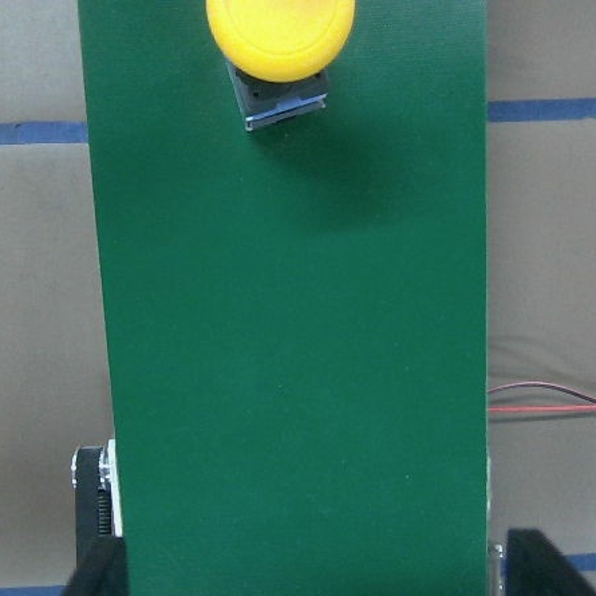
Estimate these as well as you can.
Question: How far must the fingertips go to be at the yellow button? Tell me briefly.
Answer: The distance from the fingertips to the yellow button is 132 millimetres.

